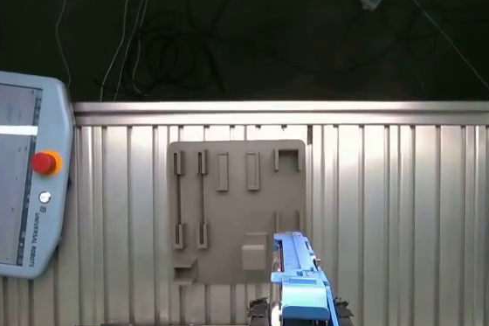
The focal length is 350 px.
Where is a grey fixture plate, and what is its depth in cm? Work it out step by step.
Location: (237, 207)
Edges: (236, 141), (236, 283)
Apparent size = 283 - 141 = 142 px
True size ~ 21.8 cm
Distance from the camera = focal length * true size / apparent size = 350 * 21.8 / 142 = 53.7 cm
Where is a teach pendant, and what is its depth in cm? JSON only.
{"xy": [23, 181], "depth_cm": 49.8}
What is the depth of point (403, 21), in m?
1.349
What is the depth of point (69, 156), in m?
0.500
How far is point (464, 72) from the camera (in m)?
1.360
